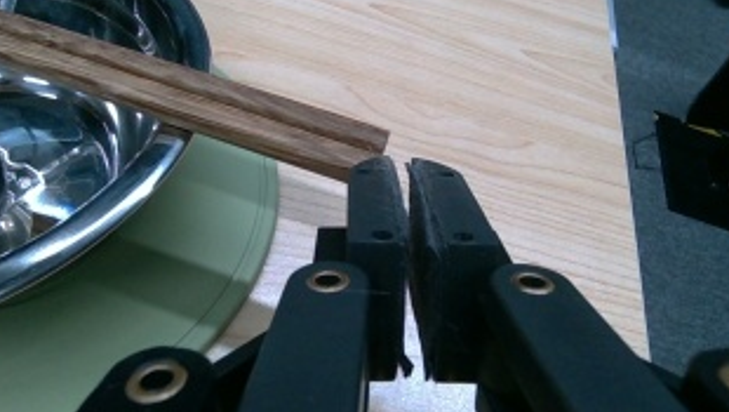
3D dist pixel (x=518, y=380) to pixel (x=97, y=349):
10.8cm
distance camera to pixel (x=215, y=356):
13.5cm
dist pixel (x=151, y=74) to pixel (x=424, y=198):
6.9cm
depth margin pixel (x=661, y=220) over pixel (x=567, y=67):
81.6cm
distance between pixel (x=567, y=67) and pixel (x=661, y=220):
97.0cm
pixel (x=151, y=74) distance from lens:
11.3cm
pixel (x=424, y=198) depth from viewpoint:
9.2cm
